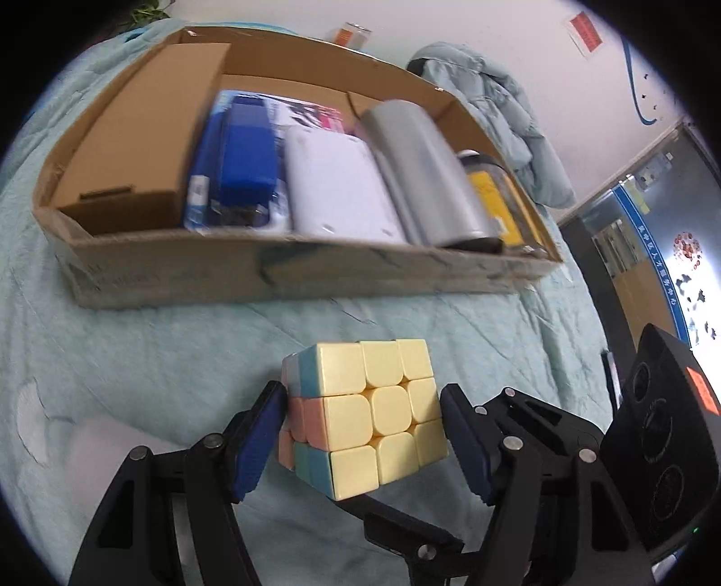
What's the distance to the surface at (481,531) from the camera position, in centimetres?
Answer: 15.7 centimetres.
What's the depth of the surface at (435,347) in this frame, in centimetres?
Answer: 20.9 centimetres.
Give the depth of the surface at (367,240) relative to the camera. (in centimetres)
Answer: 13.7 centimetres.
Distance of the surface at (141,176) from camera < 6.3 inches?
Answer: Yes.
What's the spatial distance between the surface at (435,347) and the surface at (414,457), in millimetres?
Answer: 124 millimetres.
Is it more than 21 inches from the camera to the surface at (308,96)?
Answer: No.
